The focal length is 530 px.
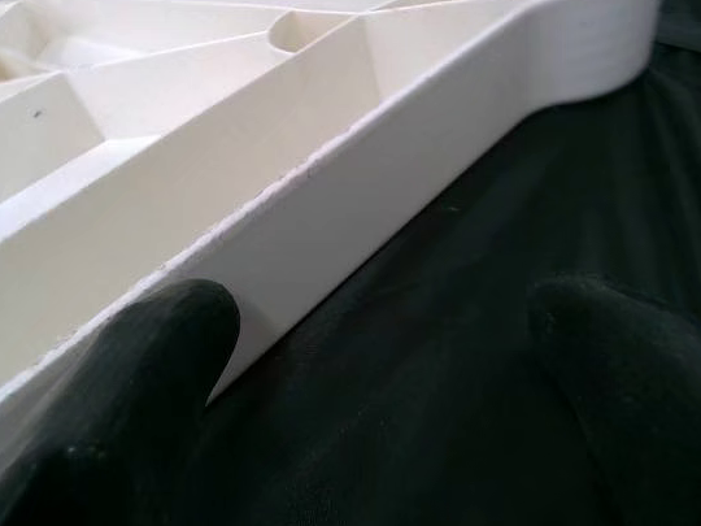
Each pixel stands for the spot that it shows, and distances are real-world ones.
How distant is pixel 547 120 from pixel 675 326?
10.9cm

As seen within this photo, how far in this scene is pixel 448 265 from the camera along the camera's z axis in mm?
128

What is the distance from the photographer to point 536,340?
3.65 inches

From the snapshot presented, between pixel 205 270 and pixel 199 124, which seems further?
pixel 199 124

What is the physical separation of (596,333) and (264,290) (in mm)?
60

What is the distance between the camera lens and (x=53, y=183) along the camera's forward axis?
20.1 cm

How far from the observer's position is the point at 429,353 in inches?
4.37

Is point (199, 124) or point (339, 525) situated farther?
point (199, 124)

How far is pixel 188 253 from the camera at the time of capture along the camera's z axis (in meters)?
0.092

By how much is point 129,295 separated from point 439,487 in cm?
6.2

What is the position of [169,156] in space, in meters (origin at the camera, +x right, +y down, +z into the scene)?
(-0.046, -0.027, 0.128)

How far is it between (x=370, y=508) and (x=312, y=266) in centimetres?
4.8

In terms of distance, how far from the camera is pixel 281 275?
4.17 inches

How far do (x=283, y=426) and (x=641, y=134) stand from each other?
0.126 metres

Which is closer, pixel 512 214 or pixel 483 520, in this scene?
pixel 483 520

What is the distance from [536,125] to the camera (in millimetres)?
162

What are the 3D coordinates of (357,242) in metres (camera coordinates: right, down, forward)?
(0.002, -0.005, 0.122)

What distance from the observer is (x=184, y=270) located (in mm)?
91

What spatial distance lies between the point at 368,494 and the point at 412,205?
2.74 inches

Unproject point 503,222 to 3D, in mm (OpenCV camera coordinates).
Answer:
(39, -10, 134)

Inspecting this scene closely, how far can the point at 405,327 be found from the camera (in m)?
0.117
